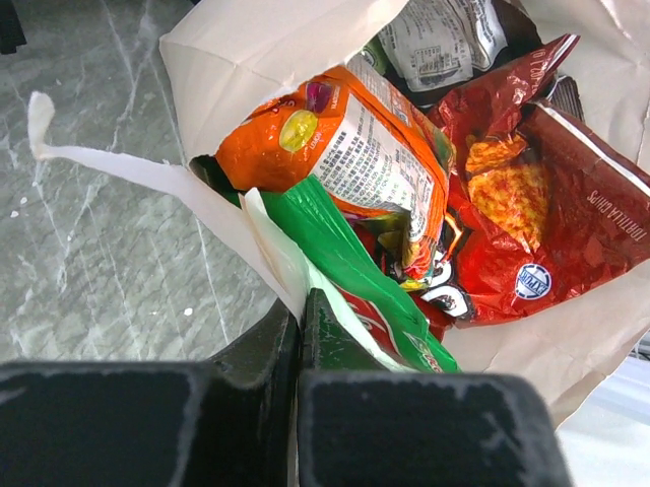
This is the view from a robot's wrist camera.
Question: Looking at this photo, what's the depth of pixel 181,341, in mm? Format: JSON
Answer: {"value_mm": 347}

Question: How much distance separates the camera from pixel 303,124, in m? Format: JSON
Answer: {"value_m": 0.147}

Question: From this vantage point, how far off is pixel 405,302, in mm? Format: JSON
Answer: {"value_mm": 171}

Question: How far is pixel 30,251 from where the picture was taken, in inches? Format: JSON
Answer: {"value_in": 10.8}

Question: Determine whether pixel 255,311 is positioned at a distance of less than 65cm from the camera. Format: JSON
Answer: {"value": true}

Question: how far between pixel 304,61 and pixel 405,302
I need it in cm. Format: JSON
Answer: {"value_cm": 10.3}

